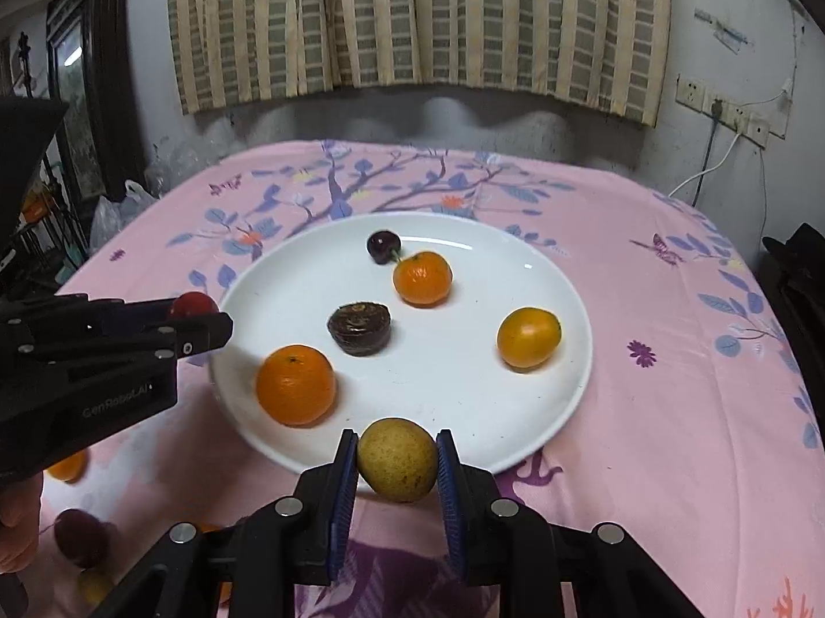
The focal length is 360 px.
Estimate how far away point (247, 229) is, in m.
0.371
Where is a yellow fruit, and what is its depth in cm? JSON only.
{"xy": [528, 334], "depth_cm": 20.0}
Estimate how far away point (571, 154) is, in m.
0.767
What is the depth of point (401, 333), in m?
0.249
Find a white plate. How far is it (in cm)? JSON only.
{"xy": [441, 373], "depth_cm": 22.5}
